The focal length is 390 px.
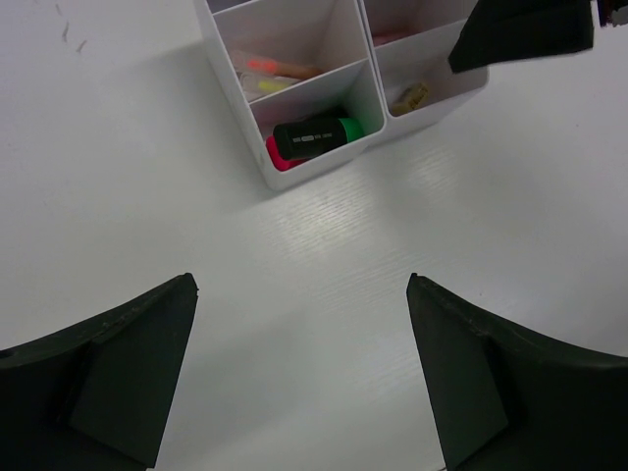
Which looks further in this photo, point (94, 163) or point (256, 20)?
point (94, 163)

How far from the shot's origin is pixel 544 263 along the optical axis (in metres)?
0.38

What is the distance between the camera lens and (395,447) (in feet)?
1.11

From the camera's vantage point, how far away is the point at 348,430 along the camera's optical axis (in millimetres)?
333

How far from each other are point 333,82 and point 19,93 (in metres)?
0.26

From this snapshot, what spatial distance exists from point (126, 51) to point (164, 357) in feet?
1.03

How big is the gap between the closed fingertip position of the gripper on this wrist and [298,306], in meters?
0.19

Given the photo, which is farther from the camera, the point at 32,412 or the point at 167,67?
the point at 167,67

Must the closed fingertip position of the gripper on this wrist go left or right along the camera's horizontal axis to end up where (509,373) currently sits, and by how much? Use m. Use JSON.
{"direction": "right", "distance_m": 0.043}

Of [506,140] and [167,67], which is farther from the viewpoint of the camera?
[506,140]

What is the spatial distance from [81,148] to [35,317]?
14.1 centimetres

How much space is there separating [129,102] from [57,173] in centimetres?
8.3

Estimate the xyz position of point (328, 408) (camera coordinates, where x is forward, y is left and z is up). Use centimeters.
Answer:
(33.2, -0.9, -15.0)

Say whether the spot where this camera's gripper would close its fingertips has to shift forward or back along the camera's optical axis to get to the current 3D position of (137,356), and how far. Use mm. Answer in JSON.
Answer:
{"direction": "back", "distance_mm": 48}

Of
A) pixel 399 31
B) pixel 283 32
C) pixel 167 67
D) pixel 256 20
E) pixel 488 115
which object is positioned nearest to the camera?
pixel 256 20

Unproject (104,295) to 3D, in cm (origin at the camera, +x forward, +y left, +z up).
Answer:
(31.2, 17.4, -4.9)

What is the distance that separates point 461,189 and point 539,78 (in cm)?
15.3

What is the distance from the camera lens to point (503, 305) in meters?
0.37

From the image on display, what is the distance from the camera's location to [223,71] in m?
0.28

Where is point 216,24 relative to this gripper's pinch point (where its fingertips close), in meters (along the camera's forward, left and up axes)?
(0.087, 0.056, 0.149)

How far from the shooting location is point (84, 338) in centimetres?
8.5

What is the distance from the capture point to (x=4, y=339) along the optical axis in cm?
29.7

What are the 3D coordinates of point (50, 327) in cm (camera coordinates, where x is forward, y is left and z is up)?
(30.3, 21.3, -7.3)

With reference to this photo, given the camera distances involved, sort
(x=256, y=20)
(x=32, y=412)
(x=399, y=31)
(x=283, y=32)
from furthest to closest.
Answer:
(x=399, y=31) → (x=283, y=32) → (x=256, y=20) → (x=32, y=412)

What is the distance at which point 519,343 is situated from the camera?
79 mm

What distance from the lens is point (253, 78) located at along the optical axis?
262mm

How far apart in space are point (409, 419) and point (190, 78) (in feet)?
1.19
